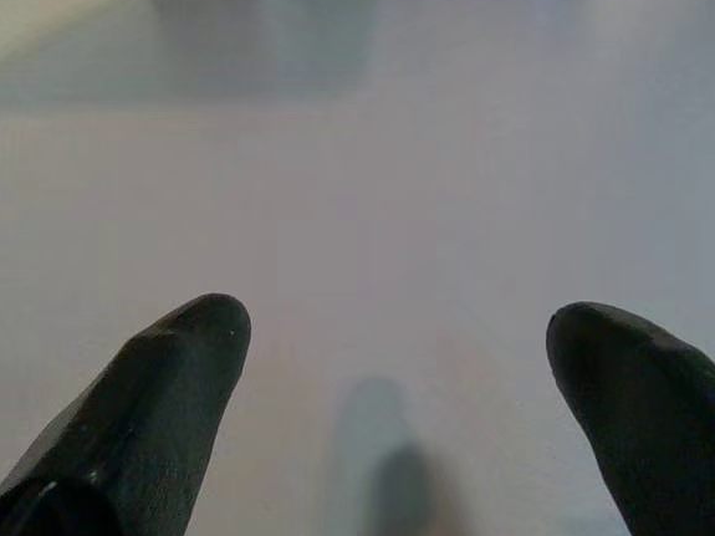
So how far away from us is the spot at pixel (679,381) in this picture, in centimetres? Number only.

6.9

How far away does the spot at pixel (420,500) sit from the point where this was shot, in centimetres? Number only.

12.0

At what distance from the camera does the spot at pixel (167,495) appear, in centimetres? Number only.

6.8

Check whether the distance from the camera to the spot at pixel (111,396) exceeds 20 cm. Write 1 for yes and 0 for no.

0

